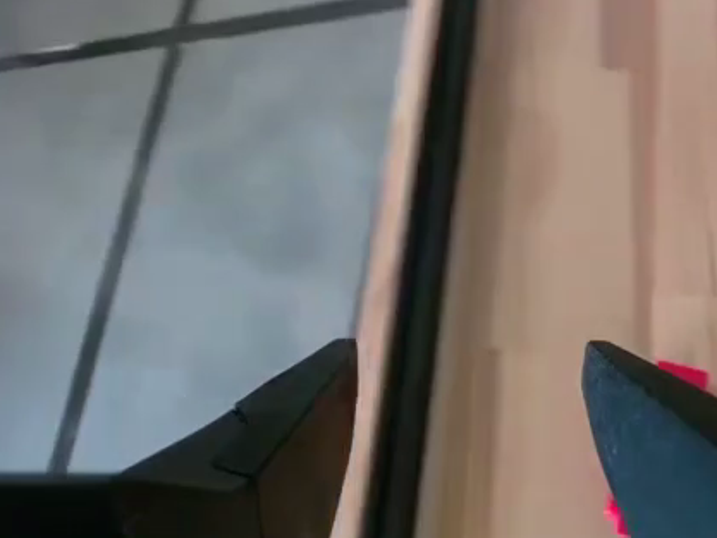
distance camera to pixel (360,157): 4.6 feet
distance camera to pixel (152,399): 4.9 feet
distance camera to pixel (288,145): 5.0 feet
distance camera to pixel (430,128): 1.0 feet
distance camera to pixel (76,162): 6.4 feet
